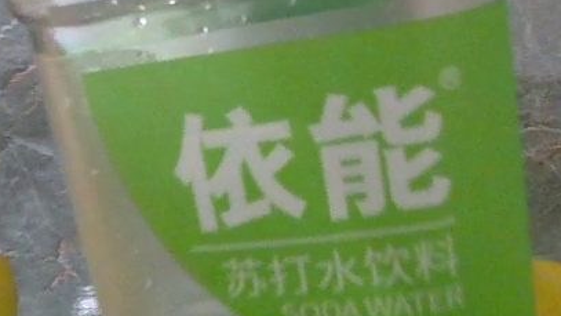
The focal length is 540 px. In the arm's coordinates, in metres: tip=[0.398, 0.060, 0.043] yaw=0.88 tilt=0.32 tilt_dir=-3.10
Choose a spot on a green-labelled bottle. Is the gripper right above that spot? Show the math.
Green-labelled bottle: pixel (308, 209)
Going straight down, the gripper lands at: (260, 282)
Offset right in the picture ≈ 0.012 m
Offset up in the picture ≈ 0.027 m
Picture right, in the arm's axes = (cos(yaw), sin(yaw)) = (cos(0.88), sin(0.88)) = (0.637, 0.771)
Picture up, in the arm's axes = (-sin(yaw), cos(yaw)) = (-0.771, 0.637)
Move = offset right * picture right + offset up * picture up = 0.012 * (0.637, 0.771) + 0.027 * (-0.771, 0.637) = (-0.013, 0.026) m
Goal = tip + move = (0.398, 0.060) + (-0.013, 0.026) = (0.385, 0.086) m
Length of the move = sqrt((-0.013)^2 + 0.026^2) = 0.029 m
Lined up (within 0.02 m)? 0.029 >= 0.02, so no
